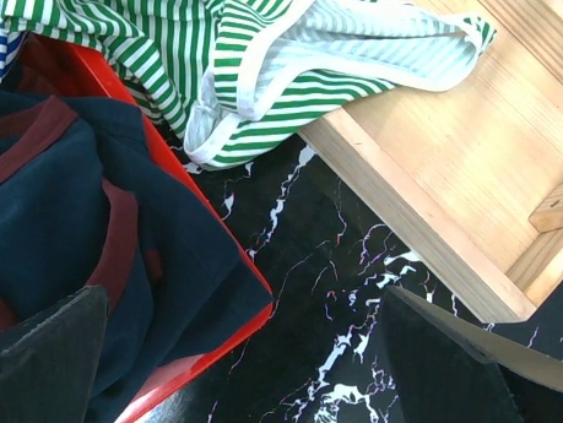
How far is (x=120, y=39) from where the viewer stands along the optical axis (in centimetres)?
32.4

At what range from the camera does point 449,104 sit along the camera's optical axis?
441 mm

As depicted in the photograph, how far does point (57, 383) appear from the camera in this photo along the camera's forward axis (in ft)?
0.345

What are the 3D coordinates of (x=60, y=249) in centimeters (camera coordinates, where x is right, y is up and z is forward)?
(-9.8, -1.7, 20.7)

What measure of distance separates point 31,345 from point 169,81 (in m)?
0.289

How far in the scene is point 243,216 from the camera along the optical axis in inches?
15.32

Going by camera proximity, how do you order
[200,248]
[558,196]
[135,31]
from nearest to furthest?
[200,248] < [135,31] < [558,196]

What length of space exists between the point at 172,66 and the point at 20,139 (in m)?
0.147

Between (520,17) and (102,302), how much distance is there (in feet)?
1.507

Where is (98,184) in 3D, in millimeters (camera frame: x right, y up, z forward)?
(-90, 13, 231)

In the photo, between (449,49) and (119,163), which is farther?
(449,49)

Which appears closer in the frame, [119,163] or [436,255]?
[119,163]

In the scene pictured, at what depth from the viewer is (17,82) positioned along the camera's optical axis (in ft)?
1.075

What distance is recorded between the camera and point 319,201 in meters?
0.404

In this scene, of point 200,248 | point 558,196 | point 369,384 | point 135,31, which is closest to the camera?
point 200,248

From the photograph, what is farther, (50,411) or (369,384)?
(369,384)

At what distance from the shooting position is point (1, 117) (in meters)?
0.266

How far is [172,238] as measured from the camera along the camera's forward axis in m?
0.248

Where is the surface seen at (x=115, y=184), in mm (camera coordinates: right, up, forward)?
(-88, 14, 250)

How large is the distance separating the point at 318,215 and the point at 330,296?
0.067 m

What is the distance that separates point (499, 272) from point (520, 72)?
21.0cm

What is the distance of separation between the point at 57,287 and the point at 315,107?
0.738 feet

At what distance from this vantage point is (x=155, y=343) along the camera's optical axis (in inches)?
9.10
